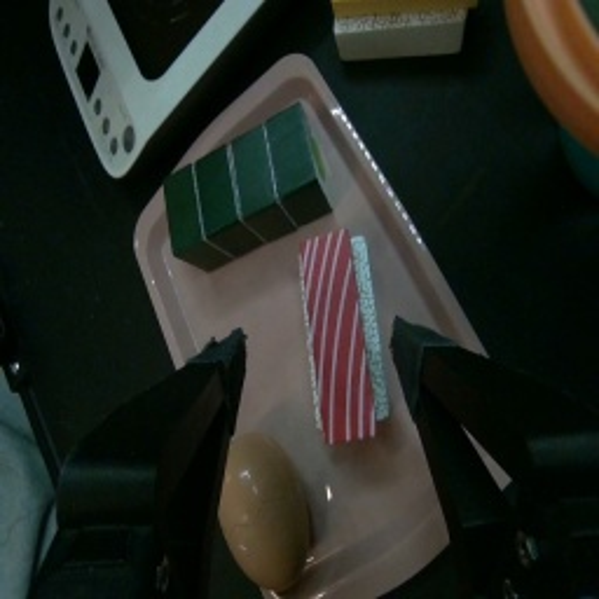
Q: Depth-wise, which is further back, the point at (536, 415) or the point at (427, 438)?
A: The point at (427, 438)
Q: Guess how far the point at (494, 506) is from the lens. Report lengths in meters.
A: 0.103 m
Q: Is the point at (160, 492) in excess of 0.2 m from the lens? True or false?
A: False
Q: The point at (427, 438) is how far from the point at (494, 506) in meters?
A: 0.023 m
Q: Along the viewing direction, how far away is the point at (122, 560) in meters?
A: 0.066 m
Q: Can you measure the point at (572, 490) to the point at (160, 492) in meters?
A: 0.080 m
